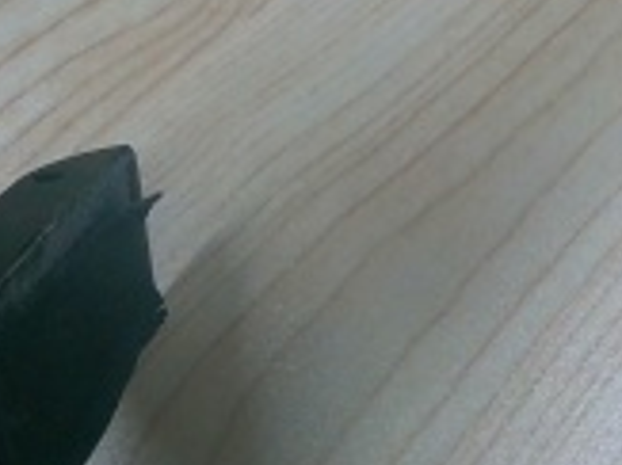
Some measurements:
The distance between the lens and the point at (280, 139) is 0.11 m.
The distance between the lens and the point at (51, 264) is 0.08 m.
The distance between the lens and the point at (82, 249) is 0.08 m.
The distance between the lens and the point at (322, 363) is 0.10 m.
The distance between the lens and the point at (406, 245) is 0.11 m.
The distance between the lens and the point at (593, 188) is 0.11 m.
